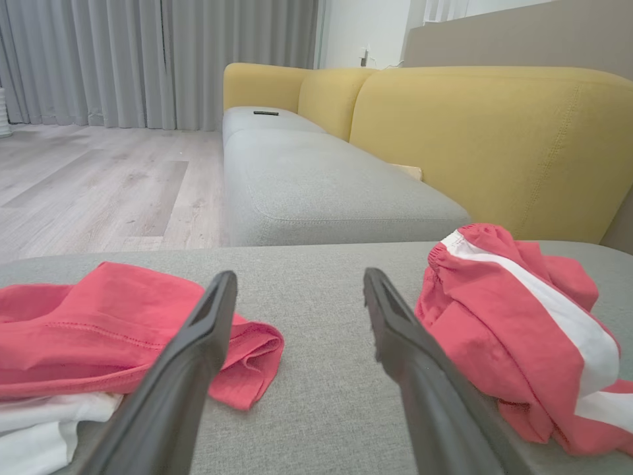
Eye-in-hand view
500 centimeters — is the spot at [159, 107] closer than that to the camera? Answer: Yes.
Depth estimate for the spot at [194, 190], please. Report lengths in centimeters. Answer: About 172.7 centimeters.
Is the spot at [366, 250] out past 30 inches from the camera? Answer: No.
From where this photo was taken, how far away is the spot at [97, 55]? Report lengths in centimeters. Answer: 293.5 centimeters from the camera.
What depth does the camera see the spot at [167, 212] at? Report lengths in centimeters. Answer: I'd estimate 142.4 centimeters.
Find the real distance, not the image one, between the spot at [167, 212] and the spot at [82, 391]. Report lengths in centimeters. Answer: Straight line: 137.9 centimeters.
